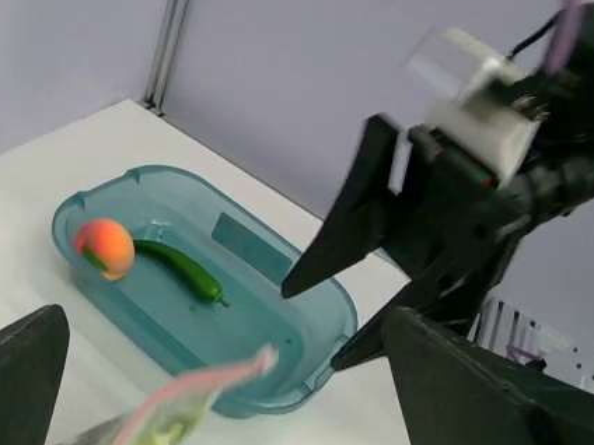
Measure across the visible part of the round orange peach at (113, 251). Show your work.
Physical size ≈ 7.4 cm
Opposite edges: (85, 224), (130, 267)
Size in the image = sqrt((130 - 85)^2 + (267 - 224)^2) = 62 px
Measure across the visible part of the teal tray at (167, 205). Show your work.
Physical size ≈ 36.6 cm
Opposite edges: (85, 191), (322, 384)
Size in the image = sqrt((322 - 85)^2 + (384 - 191)^2) = 306 px
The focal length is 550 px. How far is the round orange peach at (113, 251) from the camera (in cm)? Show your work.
Depth = focal length * physical size / size in the image = 550 * 7.4 / 62 = 65.6 cm
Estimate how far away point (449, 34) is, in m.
0.246
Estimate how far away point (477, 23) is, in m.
0.758
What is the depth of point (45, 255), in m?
0.695
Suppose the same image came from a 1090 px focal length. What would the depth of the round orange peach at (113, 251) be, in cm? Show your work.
Depth = focal length * physical size / size in the image = 1090 * 7.4 / 62 = 130.1 cm
